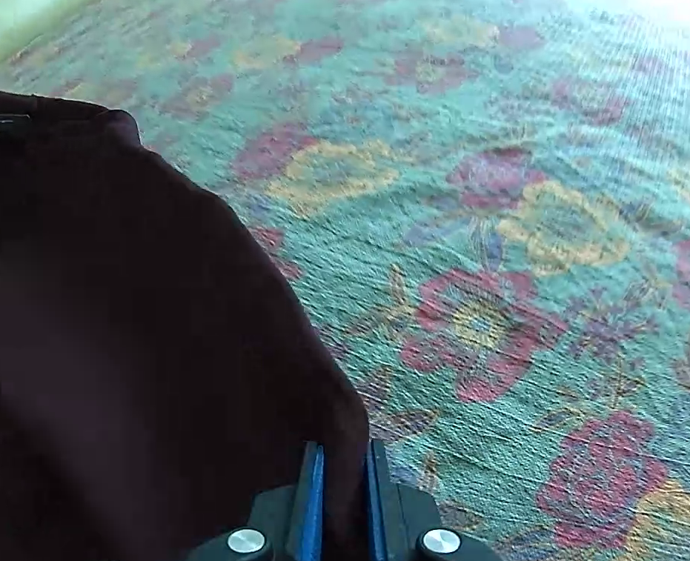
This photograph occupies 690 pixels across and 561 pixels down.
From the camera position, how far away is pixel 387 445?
0.608 feet

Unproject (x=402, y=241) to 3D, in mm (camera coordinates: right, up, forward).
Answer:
(31, 21, 249)

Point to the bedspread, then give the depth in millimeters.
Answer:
(568, 232), 239 millimeters

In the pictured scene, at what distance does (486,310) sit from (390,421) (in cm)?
7.2

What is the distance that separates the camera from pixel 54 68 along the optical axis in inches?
23.11

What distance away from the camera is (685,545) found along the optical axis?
5.23 inches

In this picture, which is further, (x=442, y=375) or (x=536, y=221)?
(x=536, y=221)

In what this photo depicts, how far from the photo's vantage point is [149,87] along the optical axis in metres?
0.434

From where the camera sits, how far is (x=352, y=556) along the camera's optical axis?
4.12 inches

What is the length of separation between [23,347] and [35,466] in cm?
7.5

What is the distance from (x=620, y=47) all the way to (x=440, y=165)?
0.996 ft

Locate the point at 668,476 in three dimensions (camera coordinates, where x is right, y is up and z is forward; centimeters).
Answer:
(14.4, -8.1, 15.4)

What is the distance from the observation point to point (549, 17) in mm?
422

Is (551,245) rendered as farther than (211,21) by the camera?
No

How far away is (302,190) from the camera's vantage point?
0.285m

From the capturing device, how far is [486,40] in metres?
0.388

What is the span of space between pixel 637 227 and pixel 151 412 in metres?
0.281

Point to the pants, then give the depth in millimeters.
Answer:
(109,343), 214 millimeters

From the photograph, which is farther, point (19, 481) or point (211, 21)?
point (211, 21)
